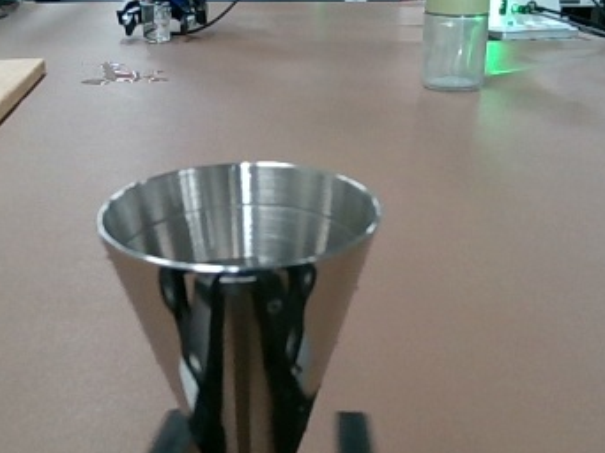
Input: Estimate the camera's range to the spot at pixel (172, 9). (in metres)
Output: Roughly 1.17 m.
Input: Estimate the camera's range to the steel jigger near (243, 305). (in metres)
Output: Roughly 0.10 m.
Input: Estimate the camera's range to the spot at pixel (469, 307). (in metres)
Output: Roughly 0.32 m.
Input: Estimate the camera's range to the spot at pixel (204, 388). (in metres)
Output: Roughly 0.11 m.
